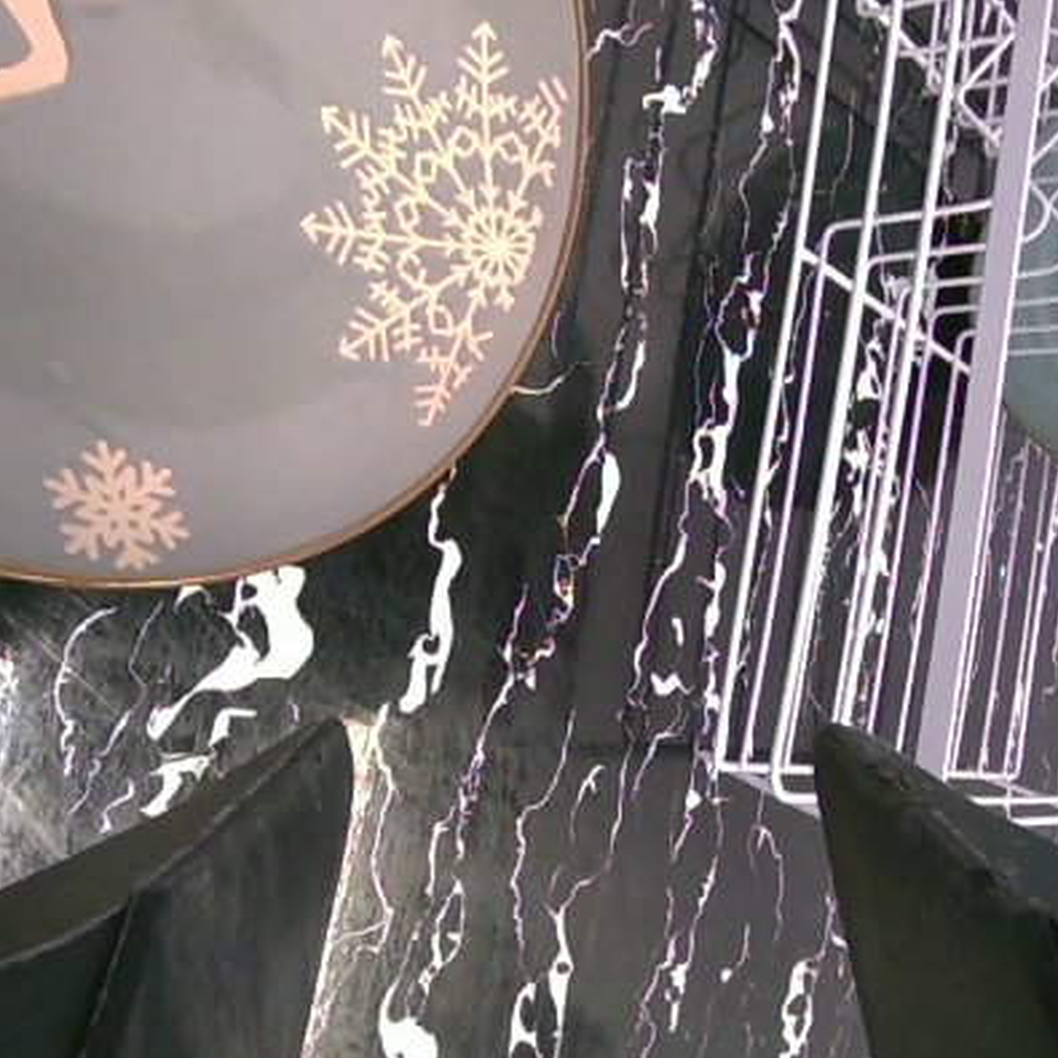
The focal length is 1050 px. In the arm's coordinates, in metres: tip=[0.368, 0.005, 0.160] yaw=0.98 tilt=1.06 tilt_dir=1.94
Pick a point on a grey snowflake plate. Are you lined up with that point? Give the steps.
Grey snowflake plate: pixel (156, 261)
Spot straight below the gripper: (159, 653)
Gap right in the image ≈ -0.017 m
Gap up in the image ≈ 0.083 m
Image right, in the arm's axes = (cos(yaw), sin(yaw)) = (cos(0.98), sin(0.98)) = (0.557, 0.830)
Image up, in the arm's axes = (-sin(yaw), cos(yaw)) = (-0.830, 0.557)
Move = gap right · image right + gap up · image up = -0.017 · (0.557, 0.830) + 0.083 · (-0.830, 0.557) = (-0.078, 0.032) m
Goal = tip + move = (0.368, 0.005) + (-0.078, 0.032) = (0.290, 0.037) m
Length of the move = √((-0.078)² + 0.032²) = 0.084 m
Lined up (within 0.02 m)? 0.084 ≥ 0.02, so no
